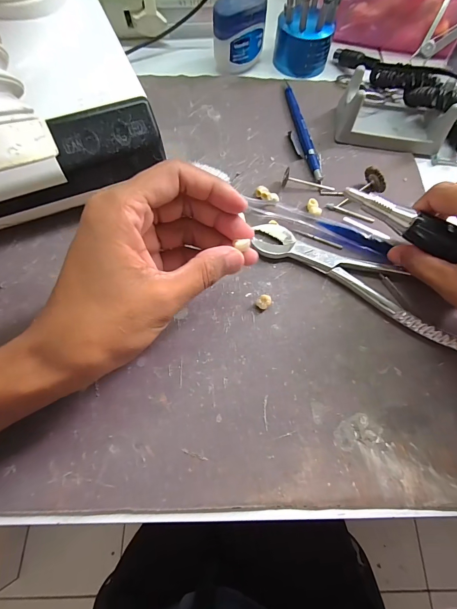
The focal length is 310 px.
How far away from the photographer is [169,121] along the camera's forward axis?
305mm

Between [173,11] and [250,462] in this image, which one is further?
[173,11]

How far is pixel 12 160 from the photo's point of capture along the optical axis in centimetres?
12.5

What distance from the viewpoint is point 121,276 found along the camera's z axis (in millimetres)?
153

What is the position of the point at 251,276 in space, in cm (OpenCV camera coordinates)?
(1.8, -2.1, 24.1)

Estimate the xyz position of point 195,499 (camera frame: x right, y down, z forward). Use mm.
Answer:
(-20, 116, 181)

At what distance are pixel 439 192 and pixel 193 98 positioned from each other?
25.2cm

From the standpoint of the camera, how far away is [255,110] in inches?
12.37

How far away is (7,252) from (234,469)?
0.233 metres

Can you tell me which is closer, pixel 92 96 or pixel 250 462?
pixel 250 462

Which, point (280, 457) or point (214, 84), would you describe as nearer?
point (280, 457)

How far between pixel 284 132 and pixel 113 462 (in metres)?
0.311

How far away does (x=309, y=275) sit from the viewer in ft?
0.795

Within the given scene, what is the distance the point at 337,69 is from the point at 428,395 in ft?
1.148

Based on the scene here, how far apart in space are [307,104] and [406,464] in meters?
0.328

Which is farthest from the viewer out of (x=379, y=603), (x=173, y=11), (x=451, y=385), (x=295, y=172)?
(x=379, y=603)

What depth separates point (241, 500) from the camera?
0.181 m

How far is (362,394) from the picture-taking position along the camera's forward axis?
207mm

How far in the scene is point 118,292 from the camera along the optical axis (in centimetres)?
15.2

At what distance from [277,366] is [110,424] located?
0.380 ft

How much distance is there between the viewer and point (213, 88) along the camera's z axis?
12.95 inches

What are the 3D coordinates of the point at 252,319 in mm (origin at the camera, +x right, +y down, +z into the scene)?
(17, 11, 227)

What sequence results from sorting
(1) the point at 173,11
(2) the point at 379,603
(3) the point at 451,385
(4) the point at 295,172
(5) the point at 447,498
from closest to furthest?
(5) the point at 447,498 < (3) the point at 451,385 < (4) the point at 295,172 < (1) the point at 173,11 < (2) the point at 379,603
